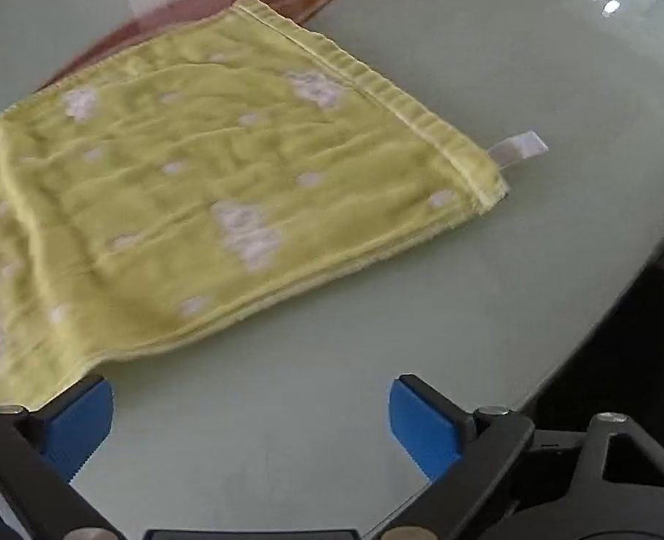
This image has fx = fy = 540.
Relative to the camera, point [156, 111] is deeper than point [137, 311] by 0.08 metres.
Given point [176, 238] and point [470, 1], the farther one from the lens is point [470, 1].
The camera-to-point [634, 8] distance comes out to 0.34 metres.
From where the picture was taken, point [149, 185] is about 0.29 metres away.
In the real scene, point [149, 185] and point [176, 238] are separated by 0.04 metres, point to point.
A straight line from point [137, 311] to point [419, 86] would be 0.20 metres long.
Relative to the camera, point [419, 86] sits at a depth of 0.31 metres.
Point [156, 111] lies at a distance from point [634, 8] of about 0.36 metres.
